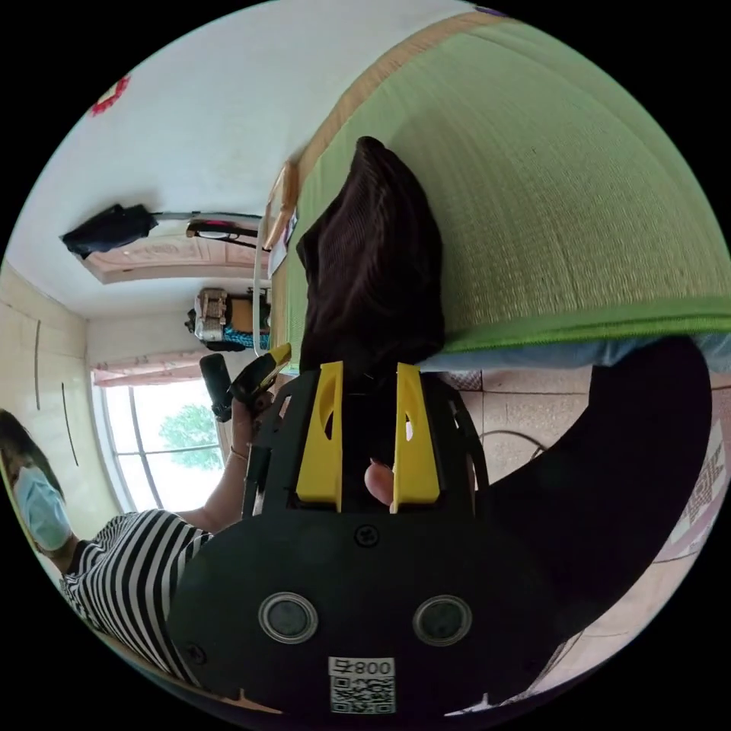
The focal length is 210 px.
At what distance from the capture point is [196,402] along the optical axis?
12.972ft

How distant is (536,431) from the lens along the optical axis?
104.1 centimetres

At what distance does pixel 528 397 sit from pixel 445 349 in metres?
1.081

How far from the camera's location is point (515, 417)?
3.848 ft

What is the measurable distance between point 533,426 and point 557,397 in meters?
0.231

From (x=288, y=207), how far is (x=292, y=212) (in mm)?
44

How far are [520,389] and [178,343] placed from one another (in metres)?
5.535

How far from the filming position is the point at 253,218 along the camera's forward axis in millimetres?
1623

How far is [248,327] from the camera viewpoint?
3453mm

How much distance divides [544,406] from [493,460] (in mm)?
529

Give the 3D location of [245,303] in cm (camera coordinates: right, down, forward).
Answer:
(-228.0, -126.9, 344.4)

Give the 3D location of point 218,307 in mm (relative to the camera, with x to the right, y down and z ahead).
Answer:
(-2602, -1122, 3053)

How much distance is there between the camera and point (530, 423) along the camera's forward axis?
108.0cm

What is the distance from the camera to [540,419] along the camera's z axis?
102.0cm

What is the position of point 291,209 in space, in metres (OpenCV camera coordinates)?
(-0.493, -1.016, 1.067)

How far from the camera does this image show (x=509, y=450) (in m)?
1.196

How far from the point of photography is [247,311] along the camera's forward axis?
135.95 inches

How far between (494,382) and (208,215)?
9.411 feet
